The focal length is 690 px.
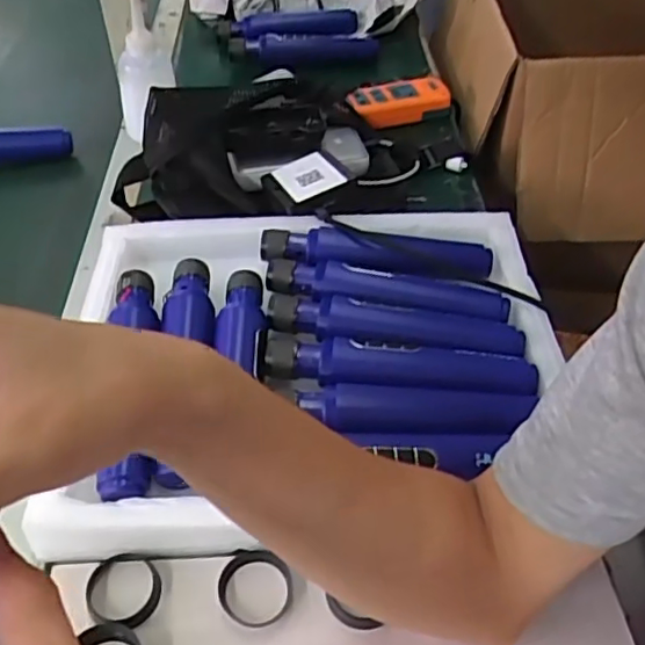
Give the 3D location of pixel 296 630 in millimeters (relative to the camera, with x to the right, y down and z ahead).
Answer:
(-15, 180, 400)

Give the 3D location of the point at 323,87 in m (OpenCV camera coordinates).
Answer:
(0.001, -0.264, 0.770)

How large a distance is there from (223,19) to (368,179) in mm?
416

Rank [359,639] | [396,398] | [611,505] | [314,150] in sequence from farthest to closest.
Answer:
[314,150] > [396,398] > [359,639] > [611,505]

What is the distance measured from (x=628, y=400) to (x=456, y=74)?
684 millimetres

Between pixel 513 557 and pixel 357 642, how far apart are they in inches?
4.39

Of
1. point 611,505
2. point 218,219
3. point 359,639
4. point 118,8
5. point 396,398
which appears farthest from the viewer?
point 118,8

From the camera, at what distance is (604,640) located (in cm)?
39.9

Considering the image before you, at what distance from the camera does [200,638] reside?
15.60 inches

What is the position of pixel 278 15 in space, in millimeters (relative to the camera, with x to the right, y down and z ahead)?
(-59, -415, 928)

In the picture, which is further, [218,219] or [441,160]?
[441,160]

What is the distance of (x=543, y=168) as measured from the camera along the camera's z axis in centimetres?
74.4

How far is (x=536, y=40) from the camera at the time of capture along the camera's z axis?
108.3 cm

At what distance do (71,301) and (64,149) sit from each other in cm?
21.1

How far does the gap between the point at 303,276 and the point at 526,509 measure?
0.271 meters

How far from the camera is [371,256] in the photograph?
0.559m

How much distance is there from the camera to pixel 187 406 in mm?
233

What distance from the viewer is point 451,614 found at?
0.338 m

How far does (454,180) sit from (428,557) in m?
0.490

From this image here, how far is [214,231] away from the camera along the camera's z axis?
1.911ft

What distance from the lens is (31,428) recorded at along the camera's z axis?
0.182 metres

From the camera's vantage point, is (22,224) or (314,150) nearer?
(314,150)

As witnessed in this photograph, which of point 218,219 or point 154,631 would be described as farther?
point 218,219
